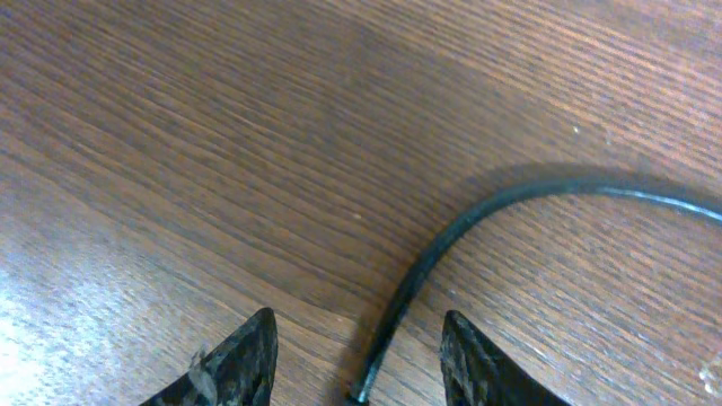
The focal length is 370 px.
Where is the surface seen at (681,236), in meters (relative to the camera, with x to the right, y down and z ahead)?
(0.099, 0.011, 0.110)

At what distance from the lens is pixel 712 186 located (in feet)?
0.363

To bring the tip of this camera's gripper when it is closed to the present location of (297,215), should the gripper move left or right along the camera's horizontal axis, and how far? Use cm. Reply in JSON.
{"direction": "left", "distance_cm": 2.0}

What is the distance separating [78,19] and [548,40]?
171 mm

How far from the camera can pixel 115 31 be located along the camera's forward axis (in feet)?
0.445

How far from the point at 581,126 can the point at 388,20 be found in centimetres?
7.2

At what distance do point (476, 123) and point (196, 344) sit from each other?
0.389 ft

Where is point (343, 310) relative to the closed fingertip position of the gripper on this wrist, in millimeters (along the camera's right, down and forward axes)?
(-4, 1, 24)

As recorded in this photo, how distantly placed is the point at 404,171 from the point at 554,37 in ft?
0.217

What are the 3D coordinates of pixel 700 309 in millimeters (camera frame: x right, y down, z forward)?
(102, 32, 108)

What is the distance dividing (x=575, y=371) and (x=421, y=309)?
5.0 centimetres

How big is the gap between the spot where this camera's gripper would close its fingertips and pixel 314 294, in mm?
29

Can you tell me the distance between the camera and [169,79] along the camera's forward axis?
0.132m

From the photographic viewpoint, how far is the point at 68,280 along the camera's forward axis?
0.129m

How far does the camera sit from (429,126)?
0.121m

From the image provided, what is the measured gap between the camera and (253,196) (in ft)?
0.410

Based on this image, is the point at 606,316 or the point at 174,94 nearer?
the point at 606,316

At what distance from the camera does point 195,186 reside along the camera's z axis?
127 mm

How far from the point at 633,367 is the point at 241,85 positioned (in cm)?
15.5

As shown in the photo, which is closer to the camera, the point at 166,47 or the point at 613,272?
the point at 613,272

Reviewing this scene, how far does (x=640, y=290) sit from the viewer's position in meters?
0.110

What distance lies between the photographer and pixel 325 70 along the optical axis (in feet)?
0.414

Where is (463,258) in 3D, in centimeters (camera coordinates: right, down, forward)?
(3.3, 1.8, 11.6)

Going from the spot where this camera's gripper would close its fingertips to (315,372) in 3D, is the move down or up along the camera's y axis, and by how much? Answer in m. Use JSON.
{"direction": "down", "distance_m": 0.020}
